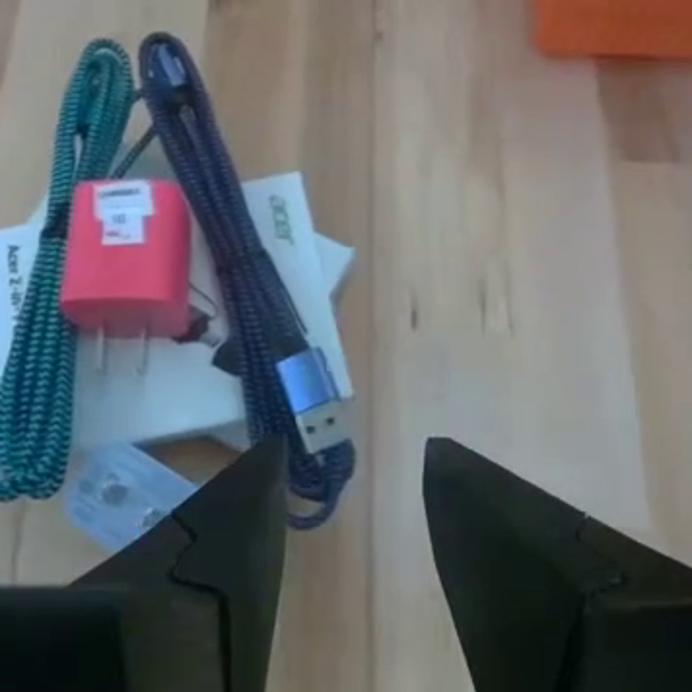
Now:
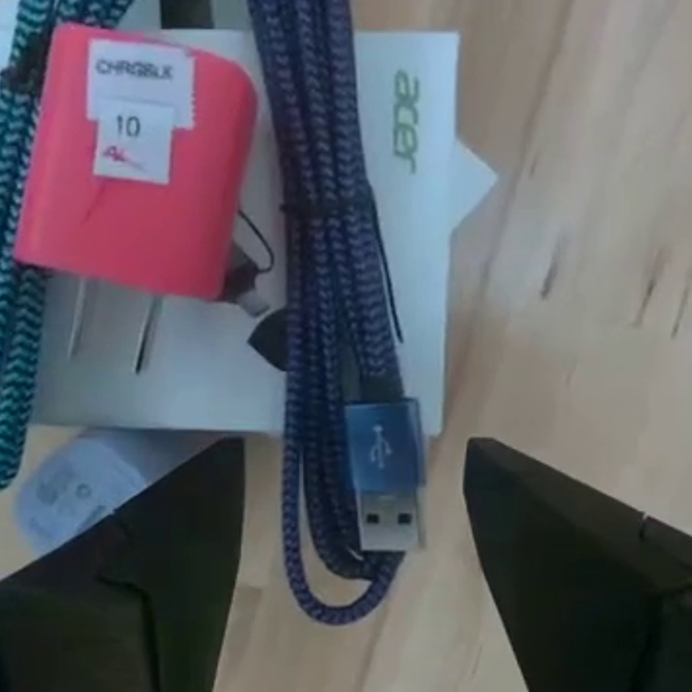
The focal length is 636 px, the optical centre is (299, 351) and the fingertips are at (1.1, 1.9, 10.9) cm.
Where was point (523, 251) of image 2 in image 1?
[390, 303]
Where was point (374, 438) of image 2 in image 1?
[298, 374]
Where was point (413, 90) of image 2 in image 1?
[281, 203]
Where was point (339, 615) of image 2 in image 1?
[308, 522]
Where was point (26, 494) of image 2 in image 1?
[72, 491]
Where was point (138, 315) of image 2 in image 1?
[137, 357]
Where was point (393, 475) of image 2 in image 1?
[315, 392]
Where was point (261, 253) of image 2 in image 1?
[209, 307]
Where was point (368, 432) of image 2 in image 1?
[294, 372]
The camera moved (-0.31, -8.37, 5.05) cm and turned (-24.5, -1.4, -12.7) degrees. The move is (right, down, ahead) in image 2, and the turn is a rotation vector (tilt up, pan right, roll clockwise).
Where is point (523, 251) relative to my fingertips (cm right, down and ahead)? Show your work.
Match in image 1: (390, 303)
Lens distortion: small
Without the rotation = (390, 303) rotated by (24.5, 1.4, 12.7) degrees = (461, 31)
Disparity in y = 31 − 251 = -220 px
Pixels from centre = 31 − 351 = -320 px
Depth = (focal length × move down − pixels from centre × move ahead) / disparity = (636 × (-8.37) − (-320) × 5.05) / (-220) = (-5323.32 − (-1616)) / (-220) = -3707.32 / (-220) = 16.9 cm
Right of the camera = (x − centre x) × depth / focal length = (523 − 299) × 16.9 / 636 = 6.0 cm
Down from the camera = (y − centre y) × depth / focal length = (251 − 351) × 16.9 / 636 = -2.7 cm
Offset = (right, down, depth) − fingertips = (6.0, -2.7, 16.9) − (1.1, 1.9, 10.9) = (4.9, -4.6, 6.0) cm
Between the fingers? no
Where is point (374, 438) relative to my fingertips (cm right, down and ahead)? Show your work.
Match in image 1: (298, 374)
Lens distortion: small
Without the rotation = (298, 374) rotated by (24.5, 1.4, 12.7) degrees = (341, 92)
Disparity in y = 92 − 438 = -346 px
Pixels from centre = 92 − 351 = -259 px
Depth = (focal length × move down − pixels from centre × move ahead) / disparity = (636 × (-8.37) − (-259) × 5.05) / (-346) = (-5323.32 − (-1307.95)) / (-346) = -4015.37 / (-346) = 11.6 cm
Right of the camera = (x − centre x) × depth / focal length = (374 − 299) × 11.6 / 636 = 1.4 cm
Down from the camera = (y − centre y) × depth / focal length = (438 − 351) × 11.6 / 636 = 1.6 cm
Offset = (right, down, depth) − fingertips = (1.4, 1.6, 11.6) − (1.1, 1.9, 10.9) = (0.3, -0.3, 0.7) cm
Between the fingers? maybe
